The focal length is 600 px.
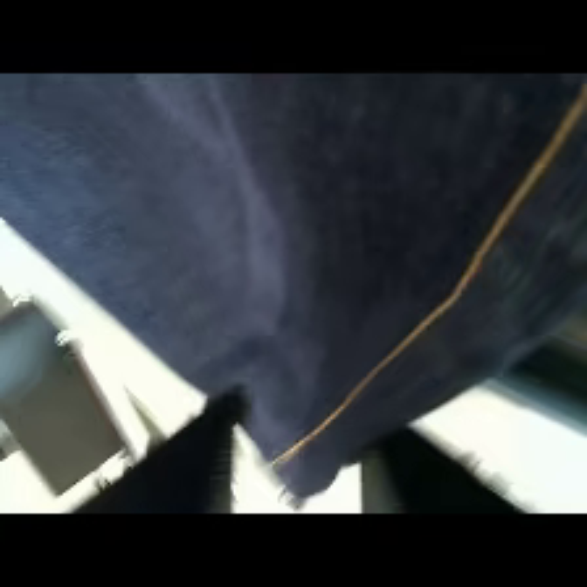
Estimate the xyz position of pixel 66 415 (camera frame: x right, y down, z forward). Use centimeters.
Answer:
(-14.0, 6.7, 44.8)

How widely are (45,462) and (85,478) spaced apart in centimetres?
4.2

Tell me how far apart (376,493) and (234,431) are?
36 millimetres

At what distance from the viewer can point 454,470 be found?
0.119 meters

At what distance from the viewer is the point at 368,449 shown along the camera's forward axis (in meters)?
0.141

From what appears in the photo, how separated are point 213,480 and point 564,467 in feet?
0.225

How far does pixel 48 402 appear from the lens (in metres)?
0.435

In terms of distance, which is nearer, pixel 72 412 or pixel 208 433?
pixel 208 433

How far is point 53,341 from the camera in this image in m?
0.432

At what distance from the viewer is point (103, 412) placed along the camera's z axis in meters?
0.466

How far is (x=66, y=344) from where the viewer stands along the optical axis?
17.02 inches

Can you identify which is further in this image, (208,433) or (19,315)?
(19,315)

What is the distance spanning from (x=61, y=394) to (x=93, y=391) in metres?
0.023

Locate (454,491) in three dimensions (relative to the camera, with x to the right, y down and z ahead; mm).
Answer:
(36, 30, 110)

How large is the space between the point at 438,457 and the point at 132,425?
34.4 cm

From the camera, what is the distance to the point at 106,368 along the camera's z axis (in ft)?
1.289

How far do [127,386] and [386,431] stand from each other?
265 millimetres

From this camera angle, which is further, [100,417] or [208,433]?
[100,417]

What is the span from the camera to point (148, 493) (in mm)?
108

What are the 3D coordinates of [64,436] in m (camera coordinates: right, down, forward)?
(-0.144, 0.083, 0.454)

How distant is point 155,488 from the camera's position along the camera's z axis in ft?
0.361
